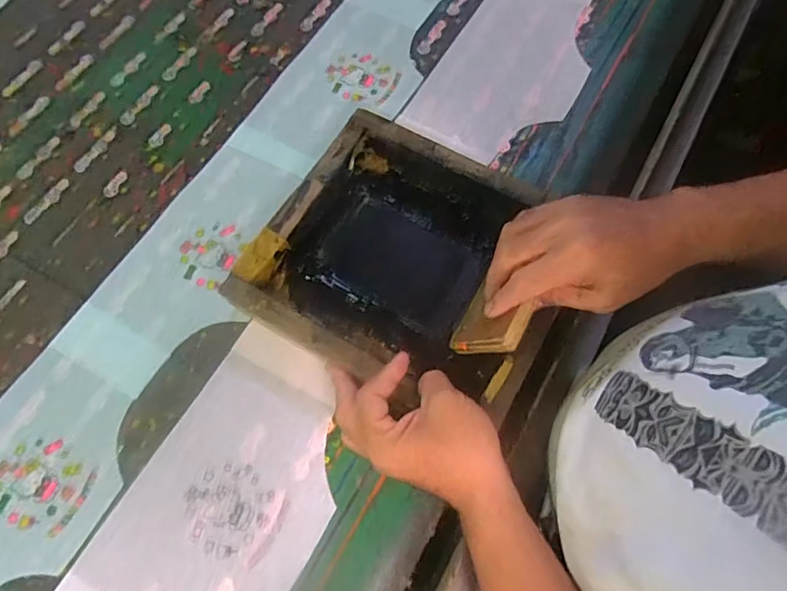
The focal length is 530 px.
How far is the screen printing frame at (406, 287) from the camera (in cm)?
53.2
